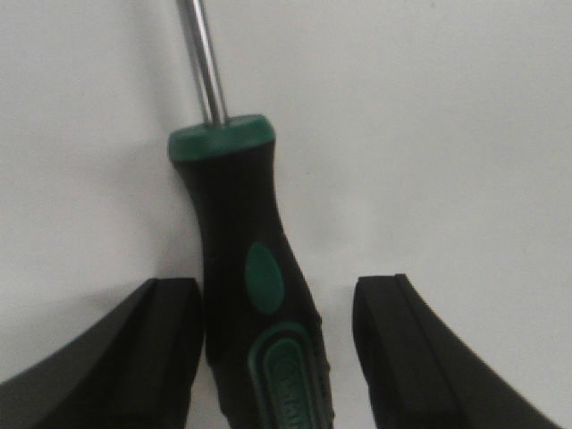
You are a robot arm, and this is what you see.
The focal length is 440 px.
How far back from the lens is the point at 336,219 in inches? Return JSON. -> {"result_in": 5.6}
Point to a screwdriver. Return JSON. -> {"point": [237, 206]}
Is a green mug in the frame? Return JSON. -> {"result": false}
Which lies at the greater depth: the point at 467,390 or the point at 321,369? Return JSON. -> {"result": "point at 321,369"}
